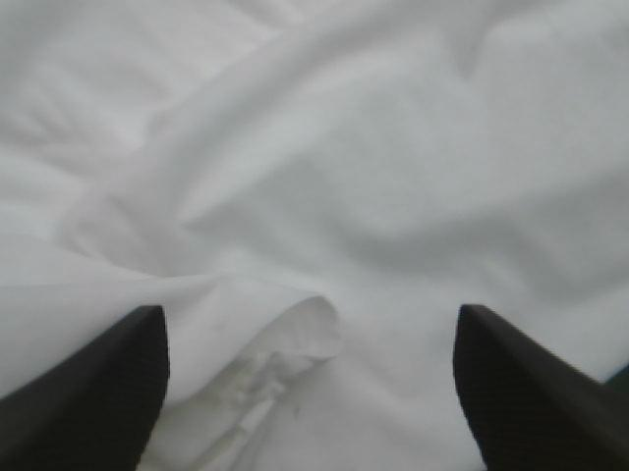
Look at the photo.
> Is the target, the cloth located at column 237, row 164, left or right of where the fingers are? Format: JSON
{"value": "left"}
